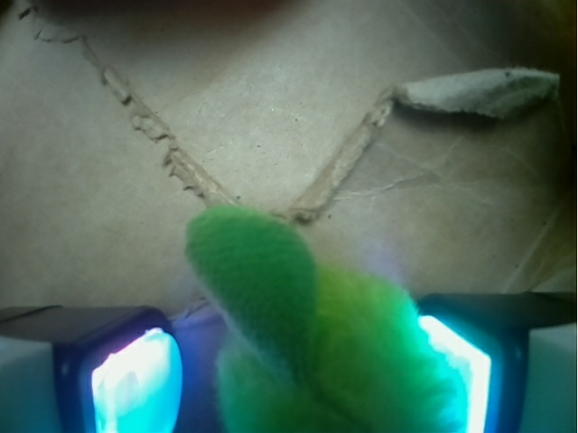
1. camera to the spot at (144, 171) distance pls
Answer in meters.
0.061 meters.
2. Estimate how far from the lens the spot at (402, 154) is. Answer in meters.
0.061 meters.
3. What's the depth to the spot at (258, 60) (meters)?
0.064 meters.
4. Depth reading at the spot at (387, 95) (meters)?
0.066 meters.
